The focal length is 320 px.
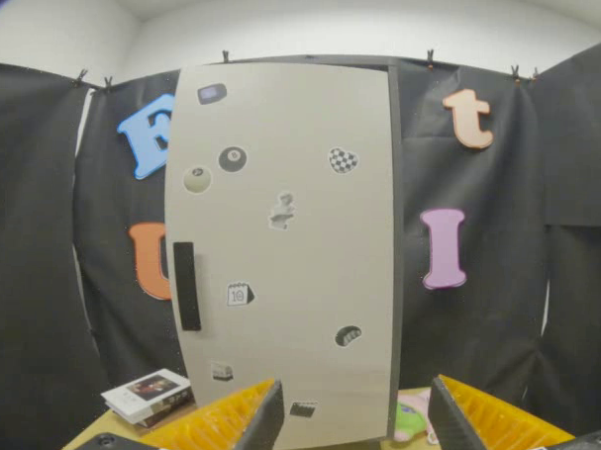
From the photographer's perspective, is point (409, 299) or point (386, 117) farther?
point (409, 299)

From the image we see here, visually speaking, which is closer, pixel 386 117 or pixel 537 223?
pixel 386 117

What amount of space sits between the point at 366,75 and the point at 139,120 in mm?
1037

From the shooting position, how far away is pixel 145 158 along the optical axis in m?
1.16

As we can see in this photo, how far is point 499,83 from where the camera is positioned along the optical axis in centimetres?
101.3

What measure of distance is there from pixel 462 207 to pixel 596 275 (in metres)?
0.56

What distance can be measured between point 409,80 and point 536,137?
55.2 cm

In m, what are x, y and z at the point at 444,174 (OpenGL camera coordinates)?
(0.485, 0.213, -1.033)

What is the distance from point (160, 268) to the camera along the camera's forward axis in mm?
1109

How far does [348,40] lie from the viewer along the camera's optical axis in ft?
3.66

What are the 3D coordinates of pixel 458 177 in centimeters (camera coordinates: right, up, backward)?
(54.1, 20.6, -102.8)

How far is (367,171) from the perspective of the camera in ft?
1.75

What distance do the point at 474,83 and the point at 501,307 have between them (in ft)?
3.27

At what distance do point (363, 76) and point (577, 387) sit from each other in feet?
4.34

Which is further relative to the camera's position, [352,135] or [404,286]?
[404,286]

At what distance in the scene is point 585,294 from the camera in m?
0.77

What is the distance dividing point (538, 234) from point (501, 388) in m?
0.72

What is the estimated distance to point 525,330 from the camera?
94.4 centimetres

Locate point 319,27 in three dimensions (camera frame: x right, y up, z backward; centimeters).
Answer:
(3.7, 97.9, -113.8)

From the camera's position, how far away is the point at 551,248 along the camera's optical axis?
3.119ft

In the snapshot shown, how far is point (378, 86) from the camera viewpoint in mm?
535
